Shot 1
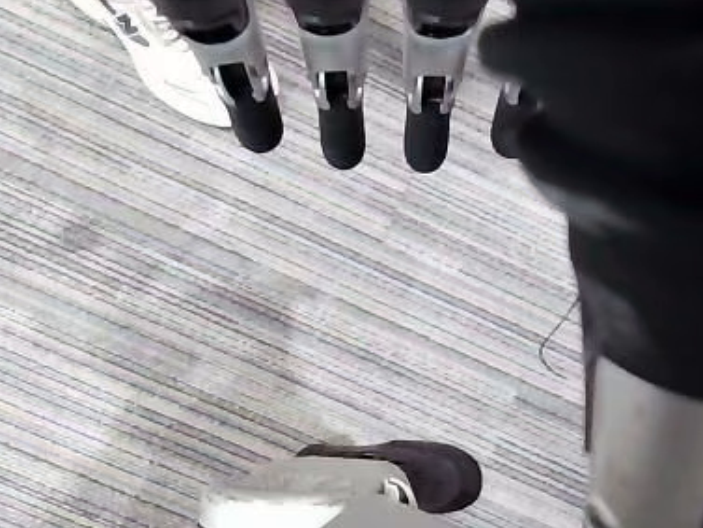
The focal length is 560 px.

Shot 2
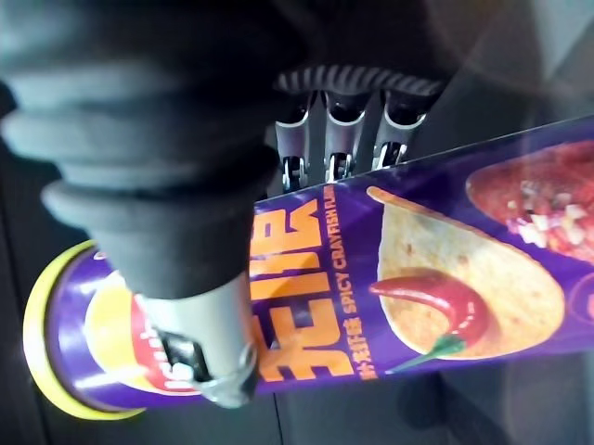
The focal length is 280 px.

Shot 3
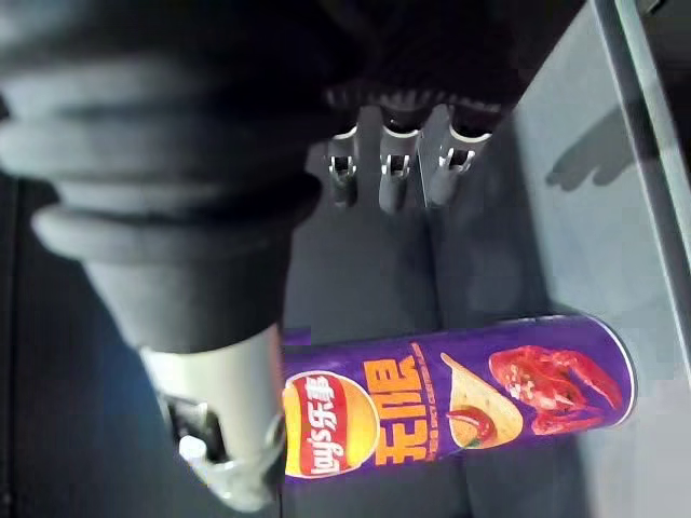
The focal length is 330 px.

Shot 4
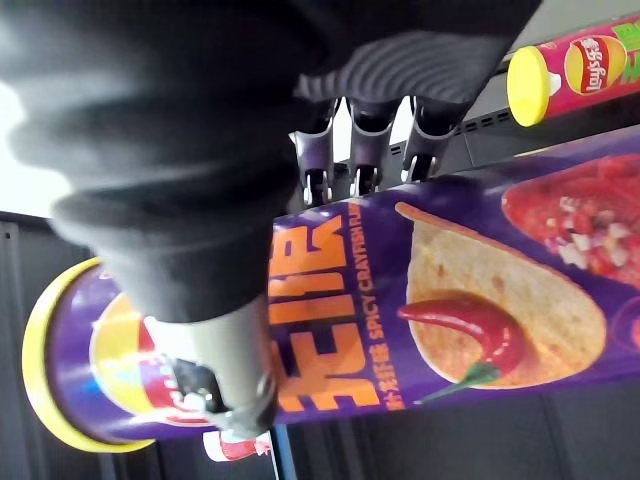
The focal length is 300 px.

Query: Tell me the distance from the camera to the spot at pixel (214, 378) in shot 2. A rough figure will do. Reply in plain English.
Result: The camera is 8cm from the spot at pixel (214, 378) in shot 2.
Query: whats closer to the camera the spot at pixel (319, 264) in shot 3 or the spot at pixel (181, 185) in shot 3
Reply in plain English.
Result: It looks like the spot at pixel (181, 185) in shot 3 is nearer.
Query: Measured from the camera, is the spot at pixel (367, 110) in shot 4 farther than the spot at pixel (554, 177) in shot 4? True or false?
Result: True.
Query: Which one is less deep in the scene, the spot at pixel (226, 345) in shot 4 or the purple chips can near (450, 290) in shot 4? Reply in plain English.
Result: The spot at pixel (226, 345) in shot 4 is nearer.
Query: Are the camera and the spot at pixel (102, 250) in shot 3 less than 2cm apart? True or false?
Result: False.
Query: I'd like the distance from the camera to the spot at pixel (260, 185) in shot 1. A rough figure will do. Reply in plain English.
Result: I'd say 59cm.
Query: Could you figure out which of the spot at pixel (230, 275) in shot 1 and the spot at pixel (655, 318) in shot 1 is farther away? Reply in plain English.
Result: The spot at pixel (230, 275) in shot 1 is the more distant one.
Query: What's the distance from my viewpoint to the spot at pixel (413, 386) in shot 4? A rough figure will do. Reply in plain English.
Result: It's roughly 9cm from the lens.
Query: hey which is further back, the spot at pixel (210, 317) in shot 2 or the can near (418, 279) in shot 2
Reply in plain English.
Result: It would be the can near (418, 279) in shot 2.
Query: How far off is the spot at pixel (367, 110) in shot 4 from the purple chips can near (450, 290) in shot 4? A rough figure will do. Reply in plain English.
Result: My estimate is 7cm.
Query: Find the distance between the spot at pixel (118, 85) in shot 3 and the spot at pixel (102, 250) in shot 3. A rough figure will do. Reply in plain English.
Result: My estimate is 2cm.
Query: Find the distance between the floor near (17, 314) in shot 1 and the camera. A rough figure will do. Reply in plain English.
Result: Close to 55cm.
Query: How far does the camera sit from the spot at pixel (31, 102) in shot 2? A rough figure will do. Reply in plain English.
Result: The camera is 4cm from the spot at pixel (31, 102) in shot 2.
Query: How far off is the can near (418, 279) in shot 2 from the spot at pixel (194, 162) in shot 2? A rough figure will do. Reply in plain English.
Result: Somewhere around 7cm.
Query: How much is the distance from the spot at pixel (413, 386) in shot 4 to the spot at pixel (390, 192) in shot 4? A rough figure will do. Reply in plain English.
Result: Approximately 6cm.
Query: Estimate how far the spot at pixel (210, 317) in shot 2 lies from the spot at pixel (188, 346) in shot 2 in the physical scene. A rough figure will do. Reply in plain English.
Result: Roughly 1cm in a straight line.
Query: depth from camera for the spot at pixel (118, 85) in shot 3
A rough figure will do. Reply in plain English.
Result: I'd say 4cm.
